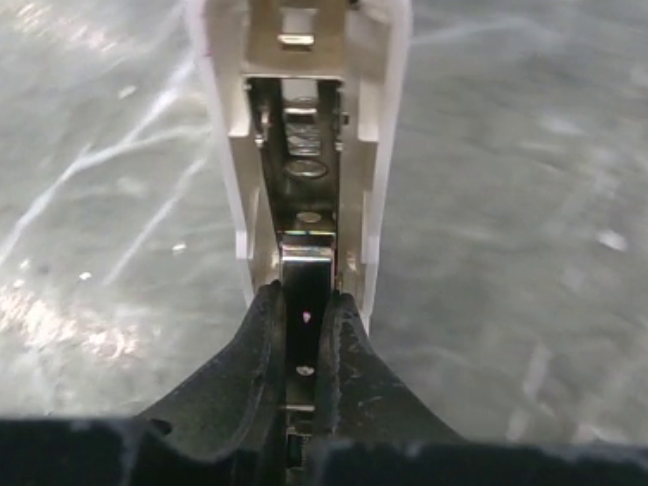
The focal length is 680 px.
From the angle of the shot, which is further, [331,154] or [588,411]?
[588,411]

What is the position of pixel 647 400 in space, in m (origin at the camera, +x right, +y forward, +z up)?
(0.112, 0.231, -0.055)

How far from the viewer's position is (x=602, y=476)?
0.107 feet

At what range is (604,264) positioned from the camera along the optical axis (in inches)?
8.89

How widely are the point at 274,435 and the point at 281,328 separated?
0.05 meters

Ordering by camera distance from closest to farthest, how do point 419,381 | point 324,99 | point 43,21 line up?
1. point 324,99
2. point 43,21
3. point 419,381

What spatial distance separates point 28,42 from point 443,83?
128mm

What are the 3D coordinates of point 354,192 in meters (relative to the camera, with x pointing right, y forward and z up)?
(0.006, 0.122, 0.009)

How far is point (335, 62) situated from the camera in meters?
0.10

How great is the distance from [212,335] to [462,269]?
83 mm

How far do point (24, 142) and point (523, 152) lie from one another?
156 millimetres

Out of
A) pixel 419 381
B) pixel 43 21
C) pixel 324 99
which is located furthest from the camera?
pixel 419 381

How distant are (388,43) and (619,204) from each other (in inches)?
6.40

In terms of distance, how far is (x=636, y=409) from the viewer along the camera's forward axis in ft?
0.76

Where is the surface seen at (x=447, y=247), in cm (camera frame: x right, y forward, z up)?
(4.0, 22.0, -0.1)

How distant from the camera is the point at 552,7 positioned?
0.715 ft

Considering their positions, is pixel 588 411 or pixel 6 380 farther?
pixel 588 411

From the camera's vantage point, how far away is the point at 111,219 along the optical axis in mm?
208

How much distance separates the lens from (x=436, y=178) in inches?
8.57

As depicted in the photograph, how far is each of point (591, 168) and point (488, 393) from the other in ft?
0.27

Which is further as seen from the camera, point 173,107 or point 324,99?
point 173,107

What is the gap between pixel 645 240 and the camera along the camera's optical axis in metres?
0.23

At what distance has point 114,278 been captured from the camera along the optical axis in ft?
0.69
